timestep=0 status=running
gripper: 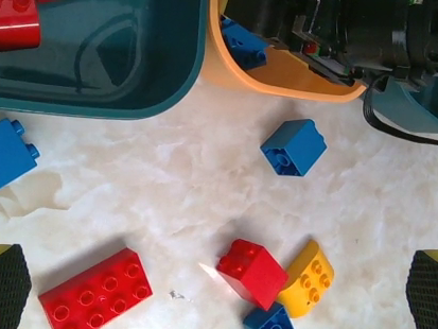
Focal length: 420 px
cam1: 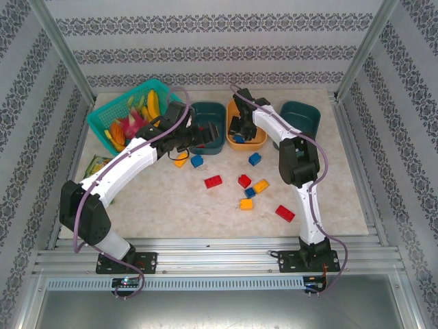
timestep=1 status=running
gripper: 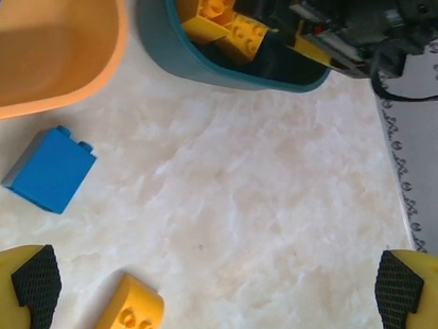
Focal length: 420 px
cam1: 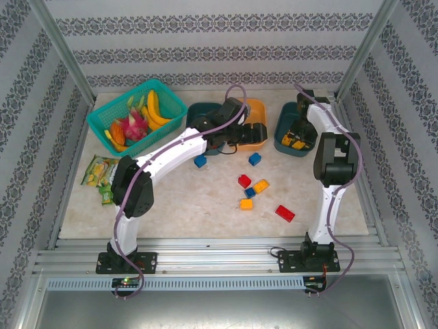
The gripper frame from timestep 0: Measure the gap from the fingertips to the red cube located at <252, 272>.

It measures 229 mm.

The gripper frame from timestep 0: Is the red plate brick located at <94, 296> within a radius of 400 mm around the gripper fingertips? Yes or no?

yes

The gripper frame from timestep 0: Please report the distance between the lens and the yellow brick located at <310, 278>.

Its depth is about 348 mm.

